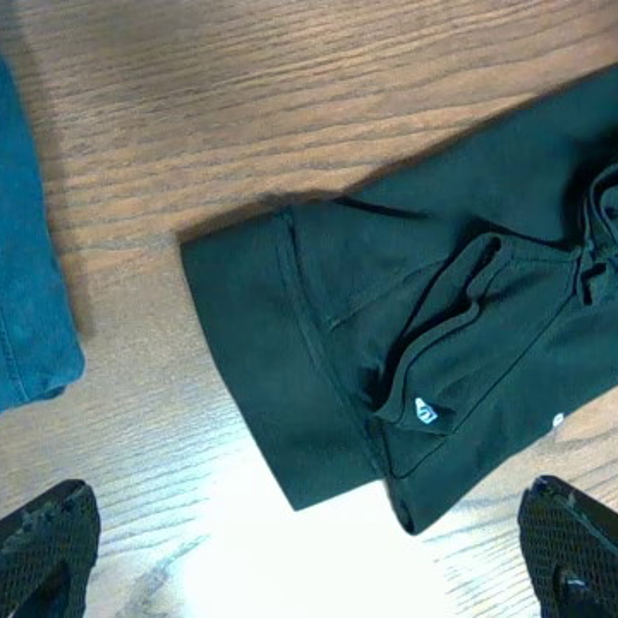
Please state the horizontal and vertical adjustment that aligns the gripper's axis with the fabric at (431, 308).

Go 80 mm right and 90 mm down.

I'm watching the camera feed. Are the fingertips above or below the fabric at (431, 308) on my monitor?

The fingertips appear below the fabric at (431, 308) in the photo.

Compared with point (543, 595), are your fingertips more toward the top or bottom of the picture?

The fingertips are closer to the top edge than point (543, 595).

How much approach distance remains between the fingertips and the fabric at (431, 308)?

Something like 263 mm.

